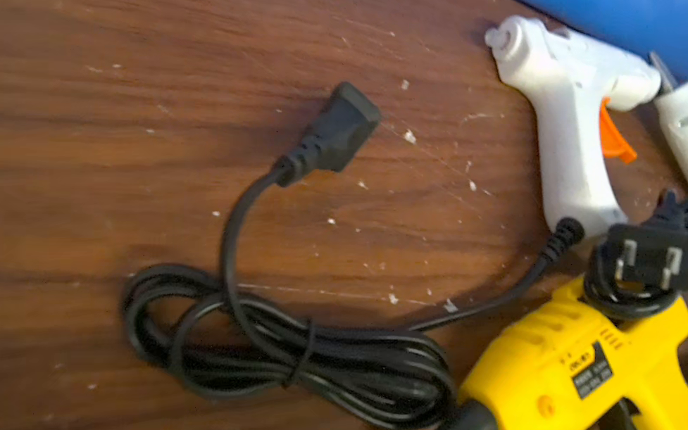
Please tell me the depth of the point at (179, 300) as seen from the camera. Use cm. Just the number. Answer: 13.2
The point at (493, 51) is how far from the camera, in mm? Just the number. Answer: 230
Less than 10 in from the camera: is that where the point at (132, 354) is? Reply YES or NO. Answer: YES
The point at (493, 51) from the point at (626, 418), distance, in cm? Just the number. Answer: 15.6
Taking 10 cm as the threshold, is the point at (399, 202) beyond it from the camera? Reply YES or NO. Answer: YES
